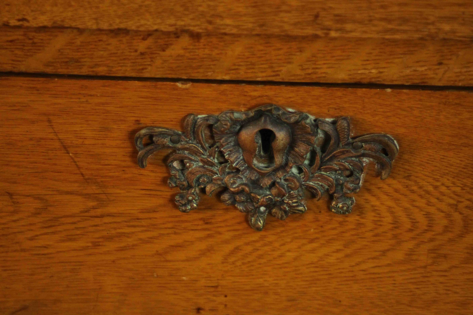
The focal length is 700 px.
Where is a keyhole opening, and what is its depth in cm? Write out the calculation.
Location: (265, 149)
Opposite edges: (263, 169), (267, 129)
Apparent size = √((267 − 263)² + (169 − 129)²) = 40 px
Real size ≈ 1.6 cm
Depth = focal length × real size ÷ apparent size = 700 × 1.6 ÷ 40 = 28.0 cm
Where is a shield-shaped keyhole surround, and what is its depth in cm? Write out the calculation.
Location: (264, 143)
Opposite edges: (260, 173), (268, 115)
Apparent size = √((268 − 260)² + (173 − 115)²) = 59 px
Real size ≈ 2.2 cm
Depth = focal length × real size ÷ apparent size = 700 × 2.2 ÷ 59 = 26.1 cm
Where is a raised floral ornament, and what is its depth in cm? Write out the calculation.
Location: (267, 159)
Opposite edges: (138, 157), (392, 161)
Apparent size = √((392 − 138)² + (161 − 157)²) = 254 px
Real size ≈ 9.7 cm
Depth = focal length × real size ÷ apparent size = 700 × 9.7 ÷ 254 = 26.7 cm
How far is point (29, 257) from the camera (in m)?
0.298
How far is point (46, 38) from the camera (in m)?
0.252
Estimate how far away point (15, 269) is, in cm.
30.1
